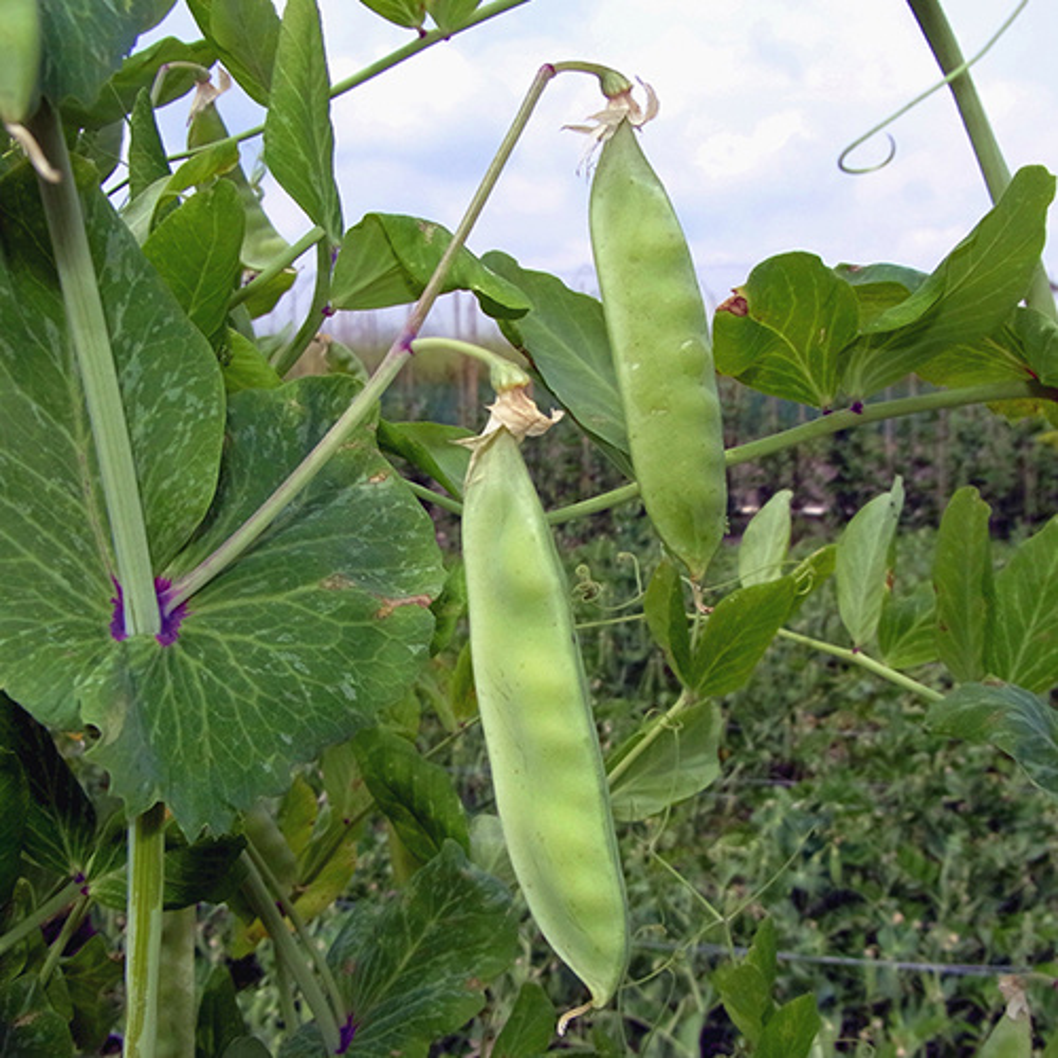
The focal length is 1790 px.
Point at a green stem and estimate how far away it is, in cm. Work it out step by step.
Position in the image: (373, 384)
Edges: (178, 604), (551, 66)
Apparent span = sqrt((551 - 178)**2 + (604 - 66)**2) = 655 px
True span ~ 9.7 cm
Distance = focal length * true span / apparent span = 1790 * 9.7 / 655 = 26.5 cm
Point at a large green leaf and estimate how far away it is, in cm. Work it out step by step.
Position in the image: (276, 621)
Edges: (174, 811), (356, 384)
Apparent span = sqrt((356 - 174)**2 + (811 - 384)**2) = 464 px
True span ~ 7.1 cm
Distance = focal length * true span / apparent span = 1790 * 7.1 / 464 = 27.4 cm
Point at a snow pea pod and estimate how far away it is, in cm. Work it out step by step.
Position in the image: (540, 722)
Edges: (485, 434), (595, 1006)
Apparent span = sqrt((595 - 485)**2 + (1006 - 434)**2) = 582 px
True span ~ 8.7 cm
Distance = focal length * true span / apparent span = 1790 * 8.7 / 582 = 26.8 cm
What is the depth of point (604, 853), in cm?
26.4
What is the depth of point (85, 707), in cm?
25.5
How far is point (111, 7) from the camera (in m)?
0.230
